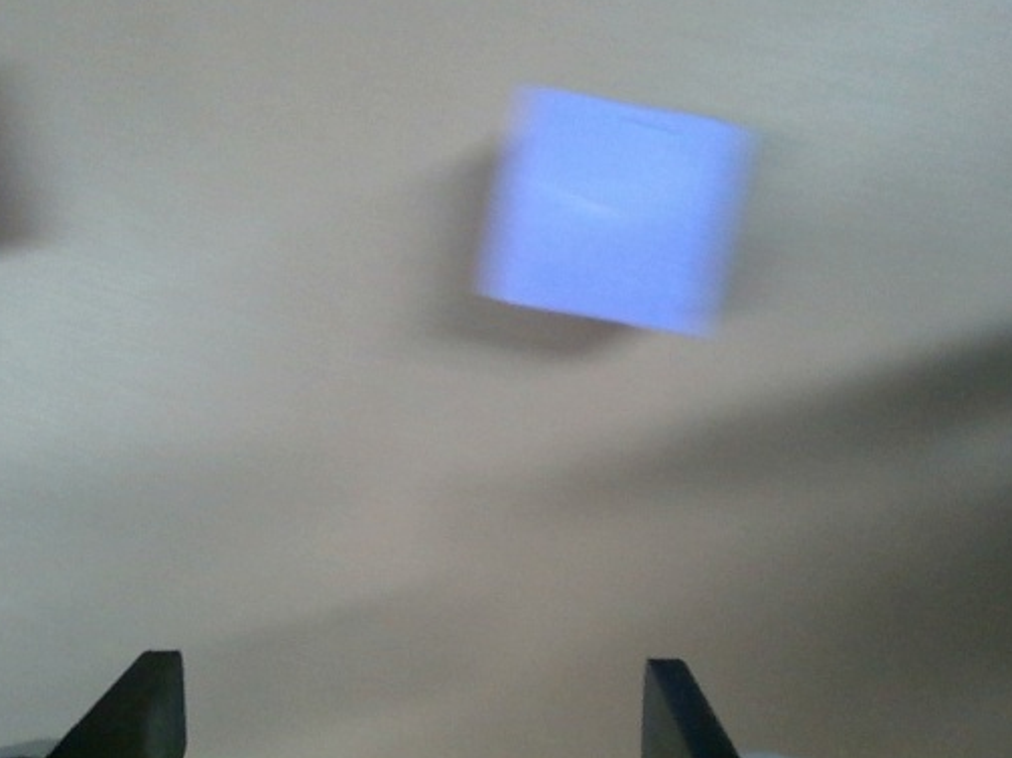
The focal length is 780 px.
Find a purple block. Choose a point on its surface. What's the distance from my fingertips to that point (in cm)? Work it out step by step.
Where the fingertips would meet: at (414, 697), depth ≈ 16.4 cm
Purple block: at (615, 196), depth ≈ 21.6 cm
Forward = object depth − fingertip depth = 21.6 − 16.4 = 5.2 cm
Right of the fingertips ≈ 5.2 cm
Down from the fingertips ≈ -11.9 cm
Distance = √(forward² + right² + down²) = √(5.2² + 5.2² + (-11.9)²) = 14.0 cm
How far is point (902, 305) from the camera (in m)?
0.276
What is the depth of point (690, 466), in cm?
28.7
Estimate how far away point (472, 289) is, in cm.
27.8
